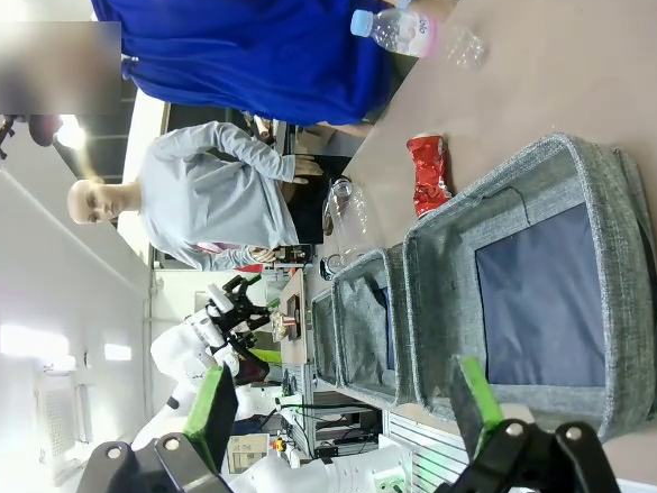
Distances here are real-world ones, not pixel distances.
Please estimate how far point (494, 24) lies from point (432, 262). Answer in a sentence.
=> My estimate is 12.3 inches.
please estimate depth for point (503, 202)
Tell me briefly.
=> 15.4 inches from the camera.
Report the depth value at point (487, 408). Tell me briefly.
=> Depth: 4.5 inches.
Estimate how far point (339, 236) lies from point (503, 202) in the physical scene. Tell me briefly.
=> Around 28.7 inches, point to point.
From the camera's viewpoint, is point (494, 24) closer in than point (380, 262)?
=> Yes
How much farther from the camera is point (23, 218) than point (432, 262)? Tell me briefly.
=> 63.1 inches farther.
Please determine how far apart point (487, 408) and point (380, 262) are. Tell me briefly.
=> ~20.9 inches
